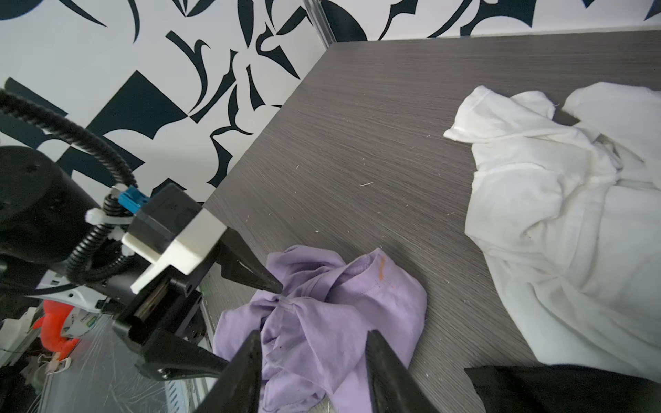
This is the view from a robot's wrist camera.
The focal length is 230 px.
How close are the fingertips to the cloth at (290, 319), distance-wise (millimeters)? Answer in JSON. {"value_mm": 169}
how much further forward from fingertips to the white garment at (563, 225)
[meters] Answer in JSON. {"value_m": 0.122}
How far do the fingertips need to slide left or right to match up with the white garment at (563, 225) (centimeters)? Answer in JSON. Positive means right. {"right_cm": 23.4}
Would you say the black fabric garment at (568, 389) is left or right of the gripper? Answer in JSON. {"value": "right"}
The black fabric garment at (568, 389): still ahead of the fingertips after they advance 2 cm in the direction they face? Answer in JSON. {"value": true}
